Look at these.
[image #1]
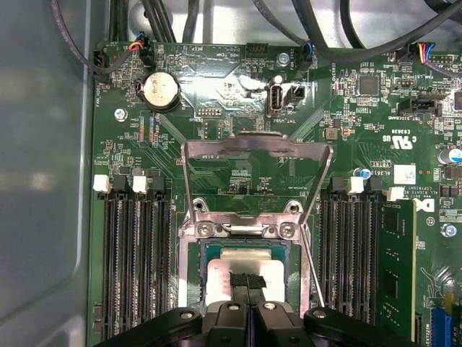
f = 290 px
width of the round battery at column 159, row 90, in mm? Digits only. 22
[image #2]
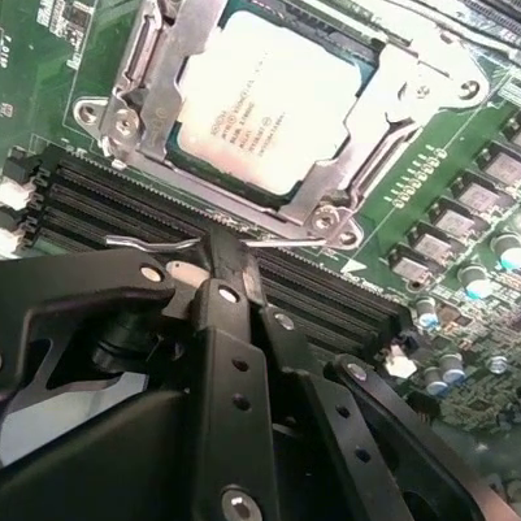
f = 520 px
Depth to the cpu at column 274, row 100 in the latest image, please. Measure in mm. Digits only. 143
